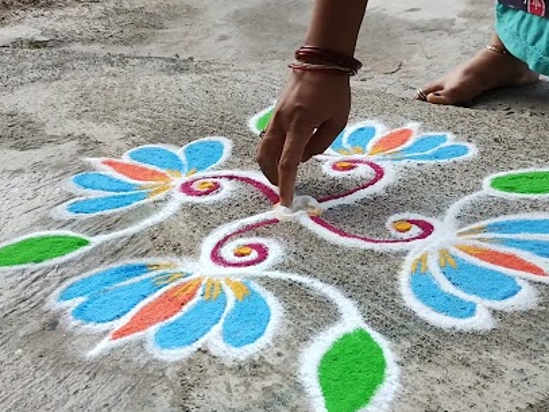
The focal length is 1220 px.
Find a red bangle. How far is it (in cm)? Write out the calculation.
Location: (328, 57)
Edges: (294, 52), (362, 66)
Size in the image = sqrt((362 - 294)**2 + (66 - 52)**2) = 69 px
Physical size ~ 6.3 cm
Depth = focal length * physical size / size in the image = 1220 * 6.3 / 69 = 111.4 cm
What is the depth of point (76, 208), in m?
1.27
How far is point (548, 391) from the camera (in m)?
0.99
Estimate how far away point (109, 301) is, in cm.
112.1
